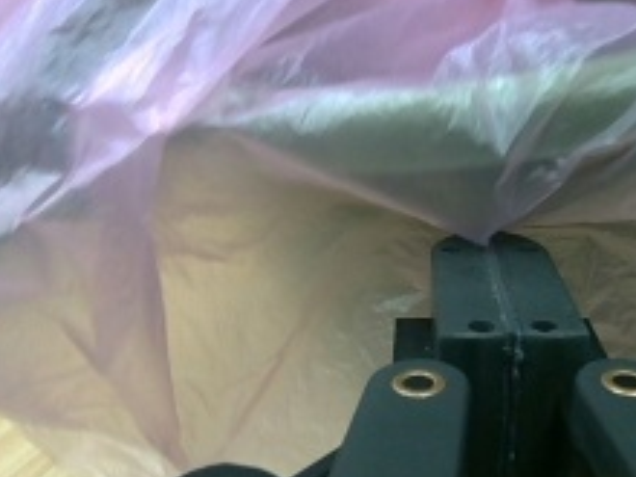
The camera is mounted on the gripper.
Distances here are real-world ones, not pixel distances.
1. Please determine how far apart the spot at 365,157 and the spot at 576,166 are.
approximately 3.7 cm
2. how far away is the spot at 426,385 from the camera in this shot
approximately 7.5 cm
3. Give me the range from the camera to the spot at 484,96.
approximately 10.3 cm
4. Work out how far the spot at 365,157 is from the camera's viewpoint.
approximately 11.1 cm
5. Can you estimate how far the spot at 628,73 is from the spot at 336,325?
approximately 8.9 cm
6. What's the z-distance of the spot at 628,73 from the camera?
approximately 9.7 cm
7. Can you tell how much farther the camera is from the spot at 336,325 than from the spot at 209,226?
approximately 2.1 cm
